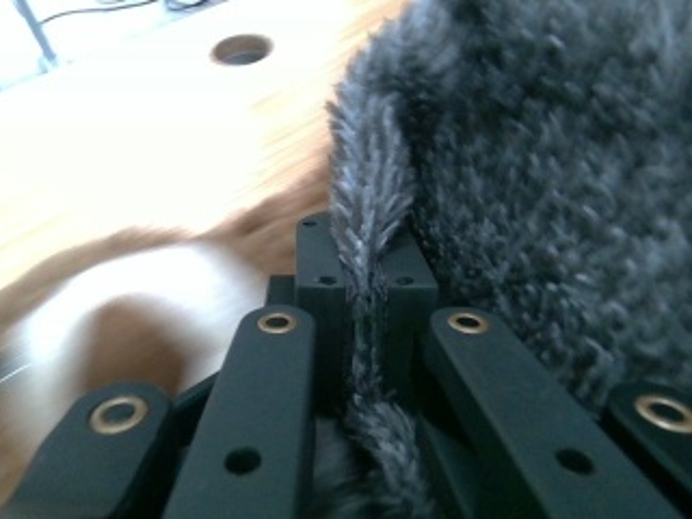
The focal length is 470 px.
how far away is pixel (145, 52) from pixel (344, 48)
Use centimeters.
Roughly 16cm.

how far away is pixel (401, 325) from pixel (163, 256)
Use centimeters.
Roughly 19cm.

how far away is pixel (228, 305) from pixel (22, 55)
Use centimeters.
Roughly 186cm.

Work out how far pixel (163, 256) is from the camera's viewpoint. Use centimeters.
That's 24cm.

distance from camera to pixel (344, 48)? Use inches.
Maybe 14in.

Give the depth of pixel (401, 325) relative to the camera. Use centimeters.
Depth: 9cm.

